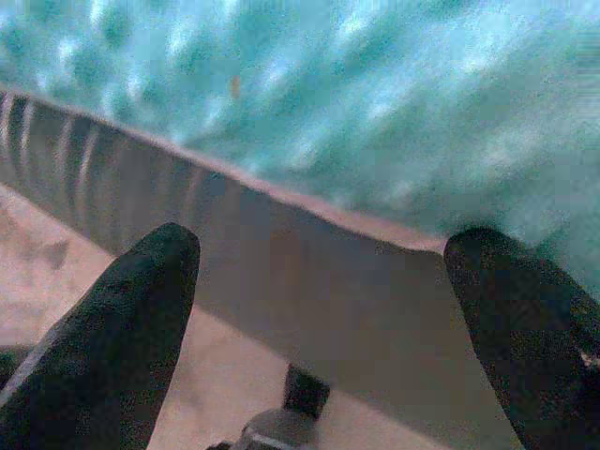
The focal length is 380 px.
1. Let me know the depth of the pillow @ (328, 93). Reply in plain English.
Roughly 7.8 centimetres.
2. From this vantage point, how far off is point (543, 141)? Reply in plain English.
7.1 centimetres from the camera.
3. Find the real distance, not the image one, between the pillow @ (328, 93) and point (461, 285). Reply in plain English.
About 5.4 centimetres apart.
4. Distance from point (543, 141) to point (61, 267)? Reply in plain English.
Close to 83.7 centimetres.
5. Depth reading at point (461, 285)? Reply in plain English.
8.9 centimetres, roughly.
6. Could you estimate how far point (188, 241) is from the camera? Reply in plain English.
Its depth is about 9.1 centimetres.
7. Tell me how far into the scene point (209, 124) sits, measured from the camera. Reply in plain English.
It's 9.5 centimetres away.
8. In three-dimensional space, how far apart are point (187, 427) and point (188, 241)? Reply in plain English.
Straight line: 64.7 centimetres.
